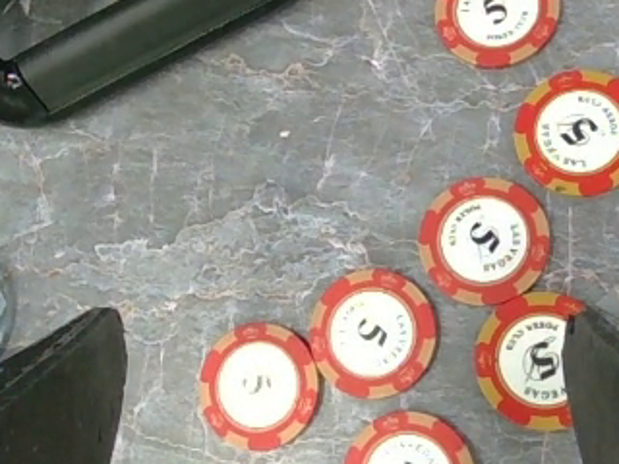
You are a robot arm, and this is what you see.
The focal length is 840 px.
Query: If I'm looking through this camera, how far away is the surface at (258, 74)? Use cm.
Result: 29.0 cm
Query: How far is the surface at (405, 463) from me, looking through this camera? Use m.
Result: 0.247 m
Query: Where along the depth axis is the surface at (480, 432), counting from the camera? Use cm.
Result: 24.4 cm
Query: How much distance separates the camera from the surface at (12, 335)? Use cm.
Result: 29.8 cm
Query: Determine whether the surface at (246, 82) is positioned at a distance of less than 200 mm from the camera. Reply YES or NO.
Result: NO
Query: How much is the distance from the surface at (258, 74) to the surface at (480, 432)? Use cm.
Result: 14.0 cm
